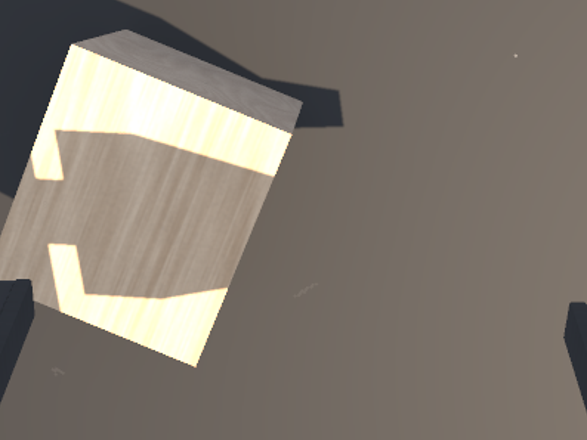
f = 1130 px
**Question:** Say the depth of the spot at pixel 397,397. [centimetres]
**Answer:** around 24.8 centimeters

**Question:** Depth of the spot at pixel 323,288 from the viewer? [centimetres]
**Answer:** around 24.3 centimeters

**Question:** For this image, determine the depth of the block at 144,191. [centimetres]
**Answer:** around 19.2 centimeters

**Question:** What's the distance from my viewpoint to the spot at pixel 280,139? [centimetres]
**Answer:** around 18.9 centimeters

**Question:** Need depth of the spot at pixel 163,186 from the camera. [centimetres]
**Answer:** around 19.2 centimeters

**Question:** Could you estimate how far the spot at pixel 544,37 is from the camera? [centimetres]
**Answer:** around 23.0 centimeters

